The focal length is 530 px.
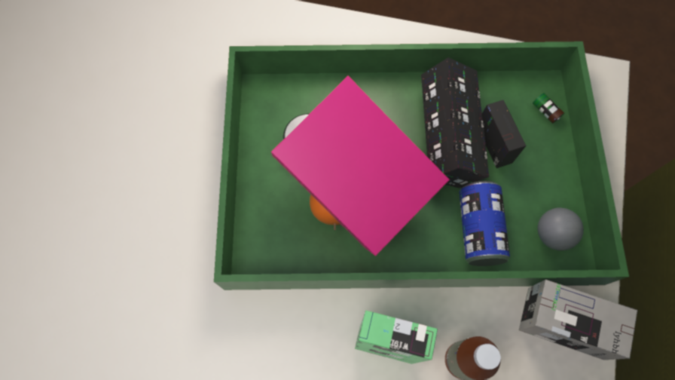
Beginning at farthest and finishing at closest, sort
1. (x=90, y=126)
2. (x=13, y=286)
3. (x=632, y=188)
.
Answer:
(x=632, y=188) → (x=90, y=126) → (x=13, y=286)

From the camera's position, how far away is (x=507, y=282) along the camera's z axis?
79.8cm

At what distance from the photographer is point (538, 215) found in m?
0.872

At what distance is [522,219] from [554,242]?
0.073 meters

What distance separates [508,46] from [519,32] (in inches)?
48.30

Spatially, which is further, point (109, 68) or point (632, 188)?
point (632, 188)

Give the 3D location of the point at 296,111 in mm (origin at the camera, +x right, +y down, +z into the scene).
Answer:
(-73, -139, 938)

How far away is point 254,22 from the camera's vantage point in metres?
1.005

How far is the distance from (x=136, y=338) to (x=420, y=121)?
0.584m

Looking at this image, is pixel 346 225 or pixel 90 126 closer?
pixel 346 225

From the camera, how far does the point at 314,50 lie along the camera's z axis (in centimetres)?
89.8

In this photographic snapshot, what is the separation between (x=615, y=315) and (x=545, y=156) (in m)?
0.286

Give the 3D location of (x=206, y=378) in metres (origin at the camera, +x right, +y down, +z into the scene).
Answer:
(-0.195, 0.281, 0.792)

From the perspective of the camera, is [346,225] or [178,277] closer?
[346,225]

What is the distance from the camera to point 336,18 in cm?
100.7

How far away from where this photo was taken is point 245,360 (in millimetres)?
801

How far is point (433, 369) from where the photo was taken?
2.607 ft

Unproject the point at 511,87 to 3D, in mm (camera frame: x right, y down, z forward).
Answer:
(312, -183, 952)

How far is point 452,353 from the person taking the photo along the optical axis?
0.748m

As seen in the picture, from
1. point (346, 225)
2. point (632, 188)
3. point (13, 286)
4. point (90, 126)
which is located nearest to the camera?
point (346, 225)

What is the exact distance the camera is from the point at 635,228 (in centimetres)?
139.2

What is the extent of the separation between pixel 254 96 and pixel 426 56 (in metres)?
0.311

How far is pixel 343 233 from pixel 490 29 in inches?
56.93
